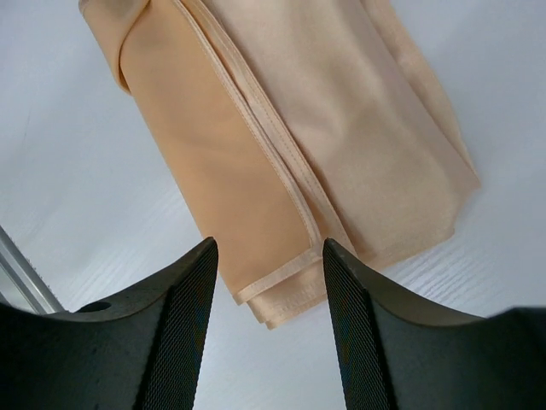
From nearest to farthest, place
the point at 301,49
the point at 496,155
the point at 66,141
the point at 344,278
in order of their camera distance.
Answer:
the point at 344,278 → the point at 496,155 → the point at 301,49 → the point at 66,141

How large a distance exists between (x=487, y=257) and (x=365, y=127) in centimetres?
10.6

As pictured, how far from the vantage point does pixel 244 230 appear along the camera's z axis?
23.0cm

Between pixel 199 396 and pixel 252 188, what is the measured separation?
174mm

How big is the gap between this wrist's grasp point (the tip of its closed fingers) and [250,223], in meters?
0.08

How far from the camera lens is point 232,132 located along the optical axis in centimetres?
23.0

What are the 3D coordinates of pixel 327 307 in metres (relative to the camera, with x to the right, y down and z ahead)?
(0.036, 0.070, 0.227)

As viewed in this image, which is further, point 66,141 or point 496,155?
point 66,141

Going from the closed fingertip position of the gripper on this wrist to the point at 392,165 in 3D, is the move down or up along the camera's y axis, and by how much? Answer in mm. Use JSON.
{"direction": "up", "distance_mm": 42}

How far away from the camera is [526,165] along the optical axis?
0.19m

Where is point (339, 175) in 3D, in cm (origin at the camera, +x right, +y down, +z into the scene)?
(4.1, -1.9, 21.4)

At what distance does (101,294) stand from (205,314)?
0.21 m

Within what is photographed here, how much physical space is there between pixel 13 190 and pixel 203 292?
0.929ft

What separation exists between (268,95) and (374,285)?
0.543 feet

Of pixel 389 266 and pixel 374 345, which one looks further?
pixel 389 266

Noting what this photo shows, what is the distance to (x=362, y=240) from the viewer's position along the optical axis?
8.39 inches

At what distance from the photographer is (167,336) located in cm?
8.0

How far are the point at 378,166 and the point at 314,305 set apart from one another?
0.10m

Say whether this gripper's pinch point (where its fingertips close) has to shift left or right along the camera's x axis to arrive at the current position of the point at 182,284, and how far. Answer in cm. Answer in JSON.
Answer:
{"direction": "left", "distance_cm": 2.3}

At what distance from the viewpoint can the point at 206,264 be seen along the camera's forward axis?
12.0 centimetres

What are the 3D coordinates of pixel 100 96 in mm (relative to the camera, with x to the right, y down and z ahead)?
(-138, -85, 263)

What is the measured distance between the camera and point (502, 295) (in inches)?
7.73

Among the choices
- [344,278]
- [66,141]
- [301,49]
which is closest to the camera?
[344,278]

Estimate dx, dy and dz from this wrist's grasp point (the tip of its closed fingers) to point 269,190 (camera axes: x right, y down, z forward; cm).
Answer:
(-0.1, -2.8, 7.7)

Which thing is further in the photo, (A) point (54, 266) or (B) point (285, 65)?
(A) point (54, 266)

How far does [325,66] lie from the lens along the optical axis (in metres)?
0.21

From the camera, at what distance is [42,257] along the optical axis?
29.8 cm
